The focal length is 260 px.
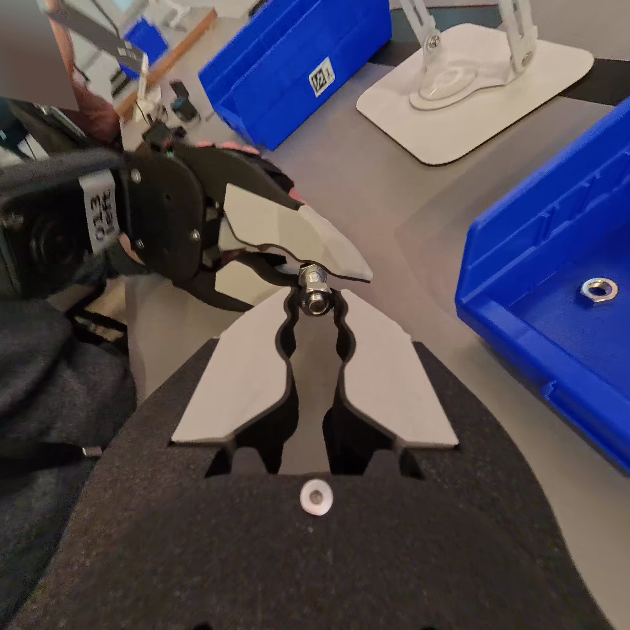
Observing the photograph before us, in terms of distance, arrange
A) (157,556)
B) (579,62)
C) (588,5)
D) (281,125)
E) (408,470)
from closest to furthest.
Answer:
(157,556) → (408,470) → (579,62) → (588,5) → (281,125)

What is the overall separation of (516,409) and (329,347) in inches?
5.66

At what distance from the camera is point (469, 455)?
0.060 m

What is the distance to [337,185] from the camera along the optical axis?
34.0 centimetres

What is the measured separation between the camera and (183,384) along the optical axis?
7.5 centimetres

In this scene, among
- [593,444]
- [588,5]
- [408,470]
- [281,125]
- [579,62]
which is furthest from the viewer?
[281,125]

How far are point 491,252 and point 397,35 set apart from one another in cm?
50.5

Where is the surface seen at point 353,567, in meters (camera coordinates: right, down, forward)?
(0.006, 0.039, 0.041)

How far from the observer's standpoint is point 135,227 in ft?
0.532

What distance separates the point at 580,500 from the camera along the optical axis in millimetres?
143

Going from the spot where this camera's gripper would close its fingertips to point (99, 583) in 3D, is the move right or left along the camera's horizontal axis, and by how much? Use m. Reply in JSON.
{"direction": "left", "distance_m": 0.033}

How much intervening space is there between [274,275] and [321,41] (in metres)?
0.427

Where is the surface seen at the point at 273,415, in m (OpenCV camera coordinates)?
(-0.011, 0.026, 0.068)

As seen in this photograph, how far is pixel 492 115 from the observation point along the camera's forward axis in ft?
0.887

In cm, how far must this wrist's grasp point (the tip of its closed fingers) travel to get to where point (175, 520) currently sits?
11.0

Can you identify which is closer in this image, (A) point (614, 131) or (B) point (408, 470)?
(B) point (408, 470)

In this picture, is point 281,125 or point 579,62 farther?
point 281,125

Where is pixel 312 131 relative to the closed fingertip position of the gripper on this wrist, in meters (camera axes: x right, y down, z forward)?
(-0.005, -0.282, 0.280)

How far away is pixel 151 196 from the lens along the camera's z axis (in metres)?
0.150

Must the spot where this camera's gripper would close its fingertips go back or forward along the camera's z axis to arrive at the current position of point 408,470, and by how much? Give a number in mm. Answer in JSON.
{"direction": "back", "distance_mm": 80}

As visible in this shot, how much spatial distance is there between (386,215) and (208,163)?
0.656 feet

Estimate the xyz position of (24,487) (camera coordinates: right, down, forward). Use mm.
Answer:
(-229, 136, 208)

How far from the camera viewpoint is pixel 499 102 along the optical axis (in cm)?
27.3

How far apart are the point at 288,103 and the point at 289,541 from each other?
1.714ft

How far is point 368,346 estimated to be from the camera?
0.090 m
